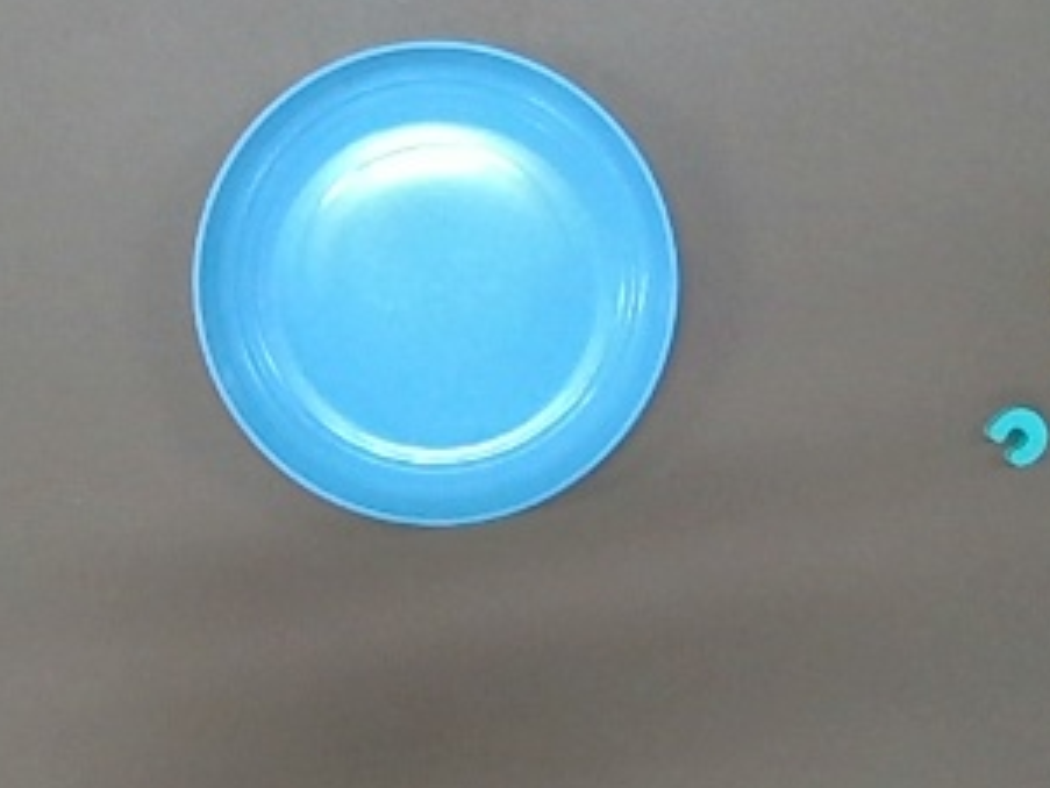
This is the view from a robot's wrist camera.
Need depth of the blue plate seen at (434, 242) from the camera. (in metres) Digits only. 0.566
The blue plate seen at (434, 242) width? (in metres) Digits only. 0.196
